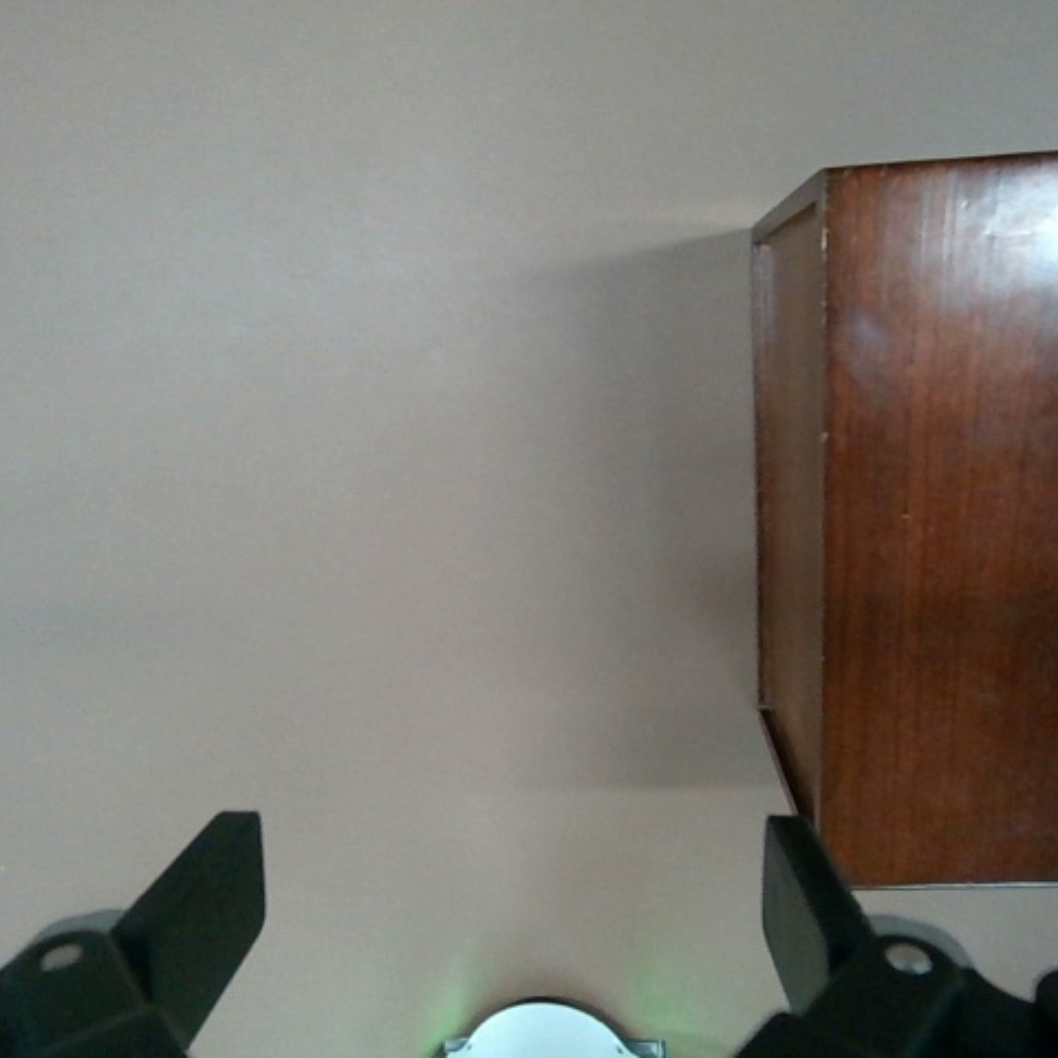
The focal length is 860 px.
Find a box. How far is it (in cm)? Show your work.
Pixel: (1023, 508)
Edges: (1007, 157), (1019, 880)
Size in pixels = √((1019 − 1007)² + (880 − 157)²) = 723 px
True size ≈ 33.7 cm
Distance = focal length × true size ÷ size in pixels = 860 × 33.7 ÷ 723 = 40.1 cm
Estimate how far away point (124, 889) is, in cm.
70.7
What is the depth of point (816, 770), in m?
0.429
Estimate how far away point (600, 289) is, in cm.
57.5
